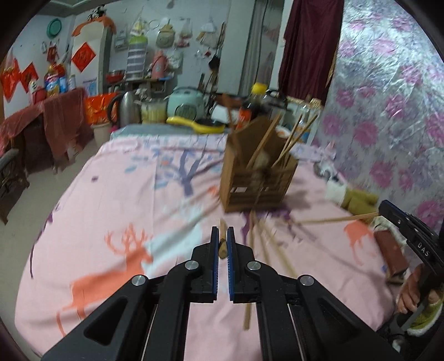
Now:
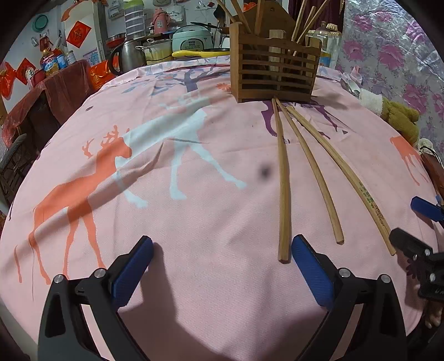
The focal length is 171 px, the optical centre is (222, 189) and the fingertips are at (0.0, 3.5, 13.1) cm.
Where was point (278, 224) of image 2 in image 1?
[244, 311]
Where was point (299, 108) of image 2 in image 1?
[269, 221]
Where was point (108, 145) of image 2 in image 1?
[132, 248]
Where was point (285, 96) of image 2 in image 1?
[261, 206]
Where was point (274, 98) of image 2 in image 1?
[252, 211]
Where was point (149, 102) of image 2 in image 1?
[154, 200]
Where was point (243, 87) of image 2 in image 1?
[230, 202]
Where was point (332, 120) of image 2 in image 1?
[292, 230]
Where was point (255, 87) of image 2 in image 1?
[239, 202]
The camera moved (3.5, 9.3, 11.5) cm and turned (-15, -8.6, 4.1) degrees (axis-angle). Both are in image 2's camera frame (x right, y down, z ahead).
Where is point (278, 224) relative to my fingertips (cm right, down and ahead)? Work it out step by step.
Same point in image 1: (244, 311)
Lens distortion: too large to triangulate
Estimated depth ≈ 12.0 cm
Right of the camera ≈ 4.1 cm
Down from the camera ≈ 2.6 cm
Offset = (right, down, depth) - fingertips = (4.1, 2.6, 12.0) - (0.0, 3.5, 13.1) = (4.1, -0.9, -1.1) cm
Between the fingers? maybe
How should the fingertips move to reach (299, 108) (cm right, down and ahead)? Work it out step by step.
Same point in image 1: (269, 221)
Lens distortion: too large to triangulate
Estimated depth ≈ 23.1 cm
Right of the camera ≈ 12.2 cm
Down from the camera ≈ -12.8 cm
Offset = (right, down, depth) - fingertips = (12.2, -12.8, 23.1) - (0.0, 3.5, 13.1) = (12.2, -16.3, 10.0) cm
Between the fingers? no
